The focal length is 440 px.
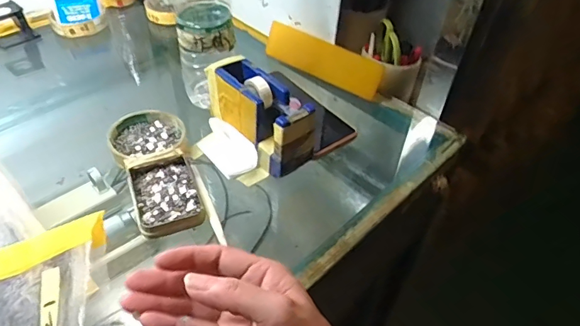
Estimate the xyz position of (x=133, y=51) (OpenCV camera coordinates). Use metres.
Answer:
(-0.302, -0.215, 0.840)

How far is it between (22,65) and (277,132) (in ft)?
1.705

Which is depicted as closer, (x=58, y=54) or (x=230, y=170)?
(x=230, y=170)

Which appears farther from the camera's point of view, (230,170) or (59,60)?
(59,60)

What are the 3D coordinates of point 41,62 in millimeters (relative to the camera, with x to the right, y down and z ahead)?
(-403, -163, 708)

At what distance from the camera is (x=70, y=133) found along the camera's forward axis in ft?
2.759

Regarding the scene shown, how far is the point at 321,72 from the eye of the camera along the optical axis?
610mm

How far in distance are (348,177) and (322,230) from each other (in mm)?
114

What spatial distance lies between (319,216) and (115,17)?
20.48 inches

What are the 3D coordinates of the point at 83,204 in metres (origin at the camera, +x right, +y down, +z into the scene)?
(-0.291, 0.058, 0.616)

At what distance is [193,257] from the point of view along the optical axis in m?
0.285

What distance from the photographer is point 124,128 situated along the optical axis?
0.506 m

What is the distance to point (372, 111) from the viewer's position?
611 mm

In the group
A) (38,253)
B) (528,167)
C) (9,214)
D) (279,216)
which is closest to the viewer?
(38,253)

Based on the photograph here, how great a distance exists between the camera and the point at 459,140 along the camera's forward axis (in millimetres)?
540

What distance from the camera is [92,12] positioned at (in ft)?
2.263

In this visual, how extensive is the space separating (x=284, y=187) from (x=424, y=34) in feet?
1.025

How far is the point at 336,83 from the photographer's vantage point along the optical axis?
605 millimetres

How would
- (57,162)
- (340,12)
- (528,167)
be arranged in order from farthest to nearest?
(528,167) > (57,162) > (340,12)

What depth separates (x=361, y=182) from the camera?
0.714 m

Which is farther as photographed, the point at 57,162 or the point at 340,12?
the point at 57,162

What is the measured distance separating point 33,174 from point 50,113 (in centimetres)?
11.8

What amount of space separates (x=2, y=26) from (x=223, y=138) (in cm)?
44.7
